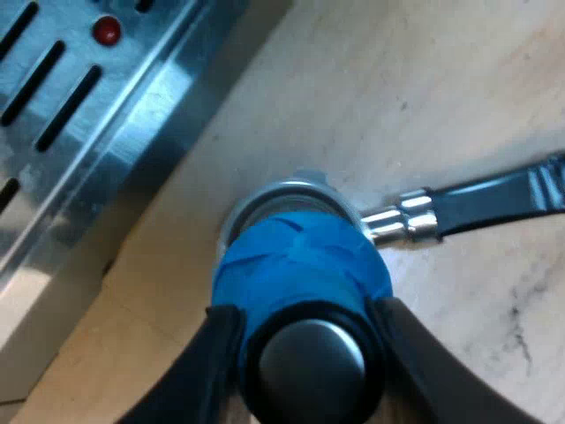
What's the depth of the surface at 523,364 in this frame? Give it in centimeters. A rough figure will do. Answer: 25 centimeters.
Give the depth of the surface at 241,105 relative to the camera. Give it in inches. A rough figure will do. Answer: 10 inches.
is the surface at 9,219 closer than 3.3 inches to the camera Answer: No.
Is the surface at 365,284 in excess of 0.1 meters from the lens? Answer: Yes.
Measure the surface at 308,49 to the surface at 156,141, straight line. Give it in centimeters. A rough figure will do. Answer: 9 centimeters.
